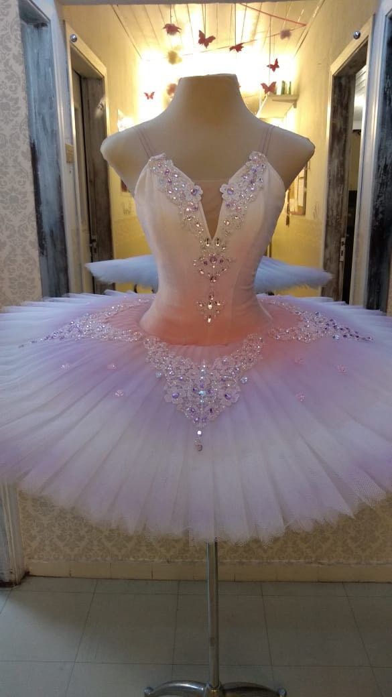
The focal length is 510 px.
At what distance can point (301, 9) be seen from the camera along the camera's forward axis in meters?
1.35

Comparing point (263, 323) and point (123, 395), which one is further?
point (263, 323)

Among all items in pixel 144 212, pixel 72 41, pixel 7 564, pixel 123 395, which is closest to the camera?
pixel 123 395

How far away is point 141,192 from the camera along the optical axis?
1.04 meters

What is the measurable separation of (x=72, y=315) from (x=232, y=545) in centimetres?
91

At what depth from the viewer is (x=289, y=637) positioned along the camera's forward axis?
1439 mm

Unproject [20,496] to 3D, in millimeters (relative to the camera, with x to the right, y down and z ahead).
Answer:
(-550, 465, 1586)

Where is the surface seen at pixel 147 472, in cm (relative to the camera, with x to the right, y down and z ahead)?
(-7, 18, 74)

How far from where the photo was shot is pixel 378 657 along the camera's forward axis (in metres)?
1.37

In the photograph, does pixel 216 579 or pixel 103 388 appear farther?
pixel 216 579

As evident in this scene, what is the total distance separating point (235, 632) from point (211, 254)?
1111 millimetres

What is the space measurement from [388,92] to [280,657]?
1.52m

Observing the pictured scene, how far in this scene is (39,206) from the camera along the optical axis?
55.0 inches

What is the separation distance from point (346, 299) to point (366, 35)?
68 centimetres

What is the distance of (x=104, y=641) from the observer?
1428mm

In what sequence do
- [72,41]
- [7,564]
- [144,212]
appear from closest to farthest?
[144,212], [72,41], [7,564]

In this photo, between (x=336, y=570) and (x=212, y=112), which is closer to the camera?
(x=212, y=112)

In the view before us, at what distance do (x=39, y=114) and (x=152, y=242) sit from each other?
595 millimetres

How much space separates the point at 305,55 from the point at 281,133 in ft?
1.52

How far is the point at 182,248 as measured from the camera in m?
1.01

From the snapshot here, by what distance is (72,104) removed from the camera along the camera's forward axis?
1.39 metres

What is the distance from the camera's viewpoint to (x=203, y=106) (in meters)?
1.06

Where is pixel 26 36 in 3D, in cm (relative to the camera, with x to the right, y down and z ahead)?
(-44, -81, 131)
